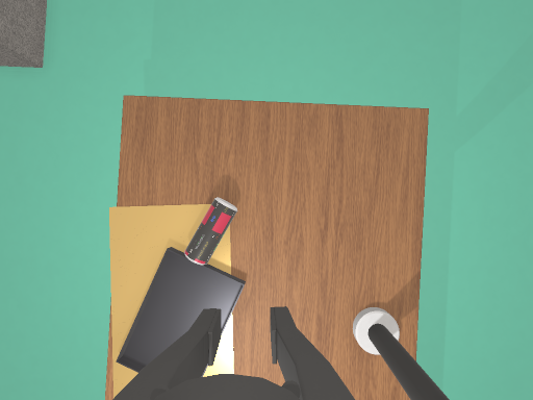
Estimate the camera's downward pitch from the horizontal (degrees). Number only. 88
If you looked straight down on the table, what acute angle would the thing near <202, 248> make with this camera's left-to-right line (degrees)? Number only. 60
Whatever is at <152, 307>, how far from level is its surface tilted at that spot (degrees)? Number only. 1
